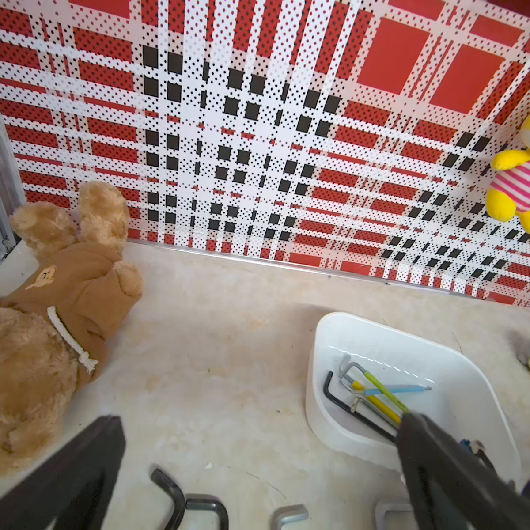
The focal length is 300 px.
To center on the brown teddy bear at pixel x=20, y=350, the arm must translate left.
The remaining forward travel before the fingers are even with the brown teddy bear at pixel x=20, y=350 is 13.9 cm.
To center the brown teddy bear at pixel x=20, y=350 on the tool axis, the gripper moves 21.0 cm left and 9.6 cm down.
